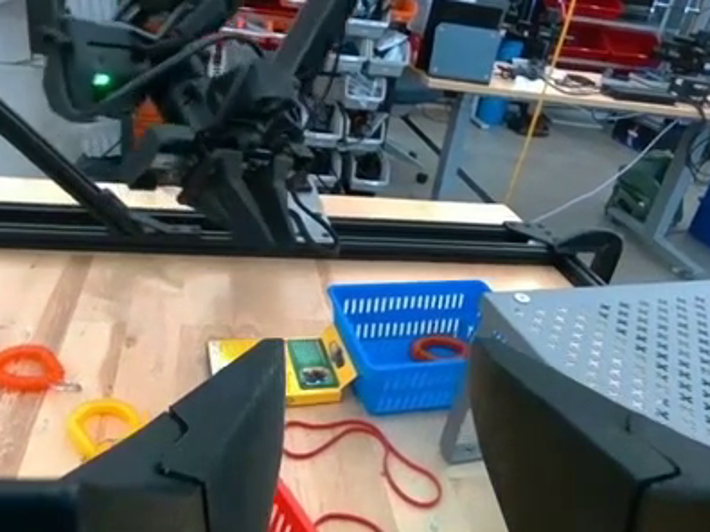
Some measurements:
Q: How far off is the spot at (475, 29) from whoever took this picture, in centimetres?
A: 204.8cm
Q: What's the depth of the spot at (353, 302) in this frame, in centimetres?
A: 50.6cm
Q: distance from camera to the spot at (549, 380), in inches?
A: 3.4in
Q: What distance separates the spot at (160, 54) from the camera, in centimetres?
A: 44.6cm
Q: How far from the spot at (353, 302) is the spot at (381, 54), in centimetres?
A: 176.5cm
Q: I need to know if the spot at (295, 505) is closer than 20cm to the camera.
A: No
